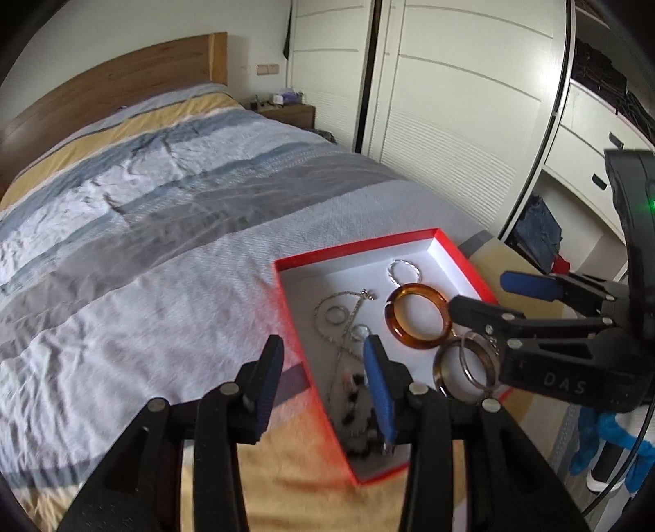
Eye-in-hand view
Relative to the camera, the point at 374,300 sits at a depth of 25.4 centimetres.
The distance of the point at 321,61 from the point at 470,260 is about 156.4 centimetres.
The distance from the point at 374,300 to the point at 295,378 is 11.2 centimetres.
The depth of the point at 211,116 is 83.9 centimetres.
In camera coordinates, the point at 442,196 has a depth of 102.9 centimetres.
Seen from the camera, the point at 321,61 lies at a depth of 114.0 centimetres.
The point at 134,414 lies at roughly 14.7 centimetres from the camera.
